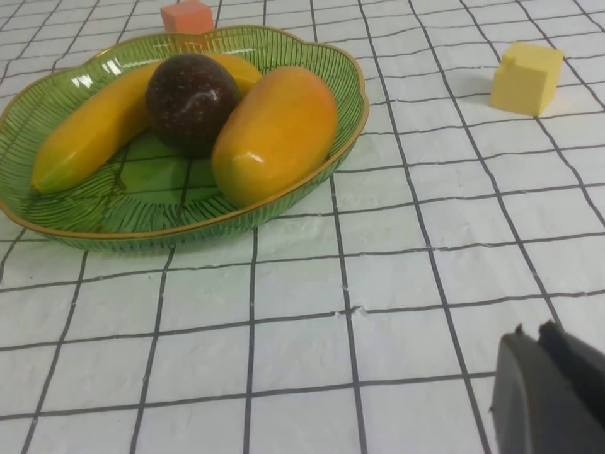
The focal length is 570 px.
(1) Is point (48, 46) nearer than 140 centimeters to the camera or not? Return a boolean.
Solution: true
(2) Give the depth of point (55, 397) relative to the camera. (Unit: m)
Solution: Point (55, 397) sits about 0.267 meters away.
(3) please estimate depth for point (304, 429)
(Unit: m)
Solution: I'd say 0.240 meters.
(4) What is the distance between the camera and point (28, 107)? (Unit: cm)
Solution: That's 41.9 centimeters.
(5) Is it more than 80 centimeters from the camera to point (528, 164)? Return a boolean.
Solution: false
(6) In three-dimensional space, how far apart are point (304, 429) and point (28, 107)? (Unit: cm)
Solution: Just about 31.7 centimeters.
